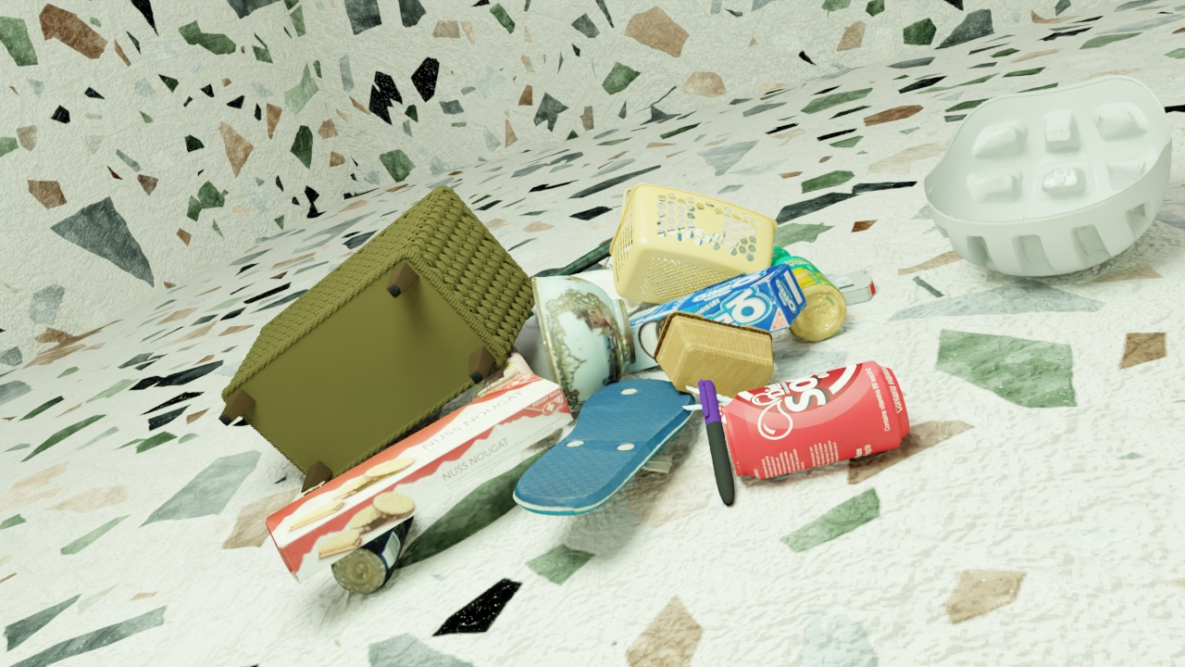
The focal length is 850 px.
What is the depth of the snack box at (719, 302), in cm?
94.3
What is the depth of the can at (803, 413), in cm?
70.8
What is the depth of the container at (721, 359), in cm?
84.5
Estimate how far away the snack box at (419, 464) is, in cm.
75.0
